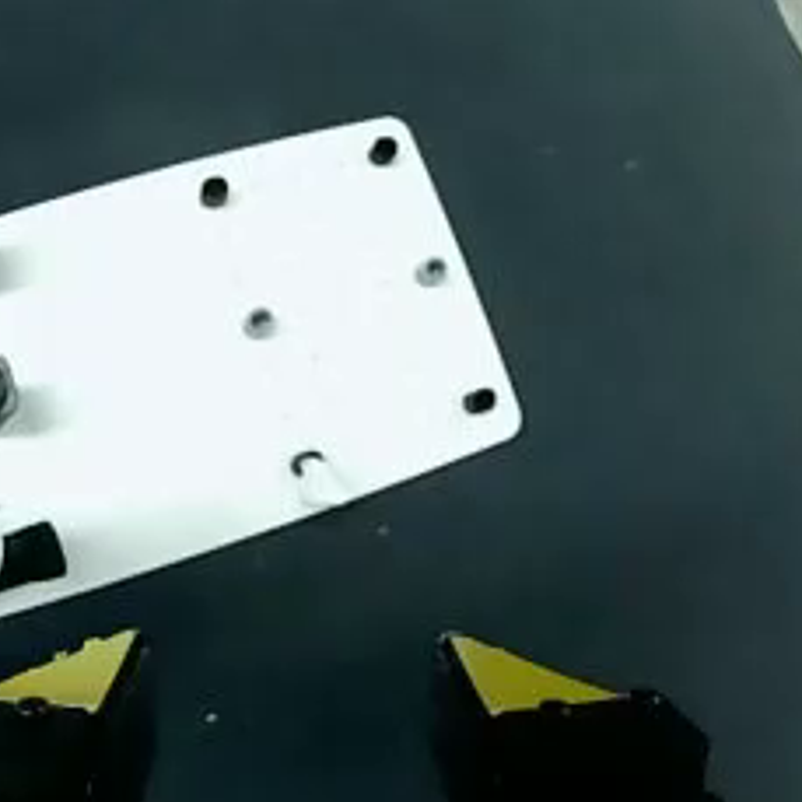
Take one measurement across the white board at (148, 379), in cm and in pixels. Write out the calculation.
Physical size ≈ 15.7 cm
Opposite edges: (87, 195), (206, 550)
Size in pixels = sqrt((206 - 87)^2 + (550 - 195)^2) = 374 px
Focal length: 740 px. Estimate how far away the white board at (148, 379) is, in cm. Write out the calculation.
Depth = focal length * physical size / size in pixels = 740 * 15.7 / 374 = 31.1 cm
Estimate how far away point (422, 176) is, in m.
0.333
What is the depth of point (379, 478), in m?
0.302
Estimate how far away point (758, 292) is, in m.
0.371
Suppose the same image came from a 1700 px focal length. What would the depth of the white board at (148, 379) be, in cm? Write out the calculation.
Depth = focal length * physical size / size in pixels = 1700 * 15.7 / 374 = 71.4 cm
